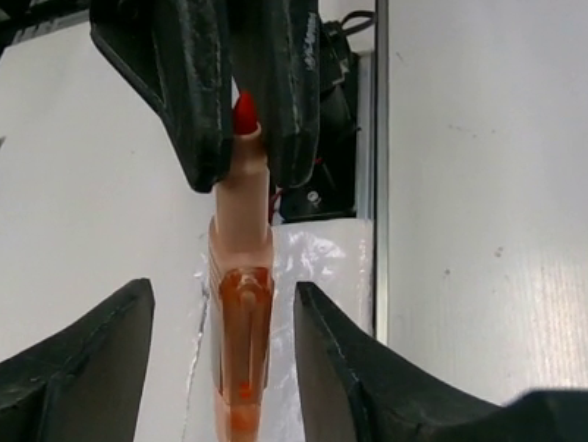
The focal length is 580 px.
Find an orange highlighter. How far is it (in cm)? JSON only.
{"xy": [241, 234], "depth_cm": 11.1}
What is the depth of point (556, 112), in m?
0.479
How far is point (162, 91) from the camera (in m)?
0.126
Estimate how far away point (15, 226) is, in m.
0.677
